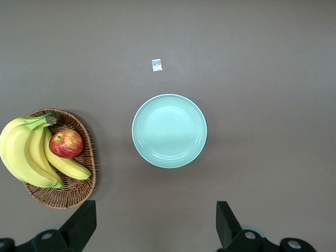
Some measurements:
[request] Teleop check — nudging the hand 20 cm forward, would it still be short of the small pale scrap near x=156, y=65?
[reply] Yep.
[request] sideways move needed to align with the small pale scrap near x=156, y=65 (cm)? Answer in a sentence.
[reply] It's 2.4 cm left.
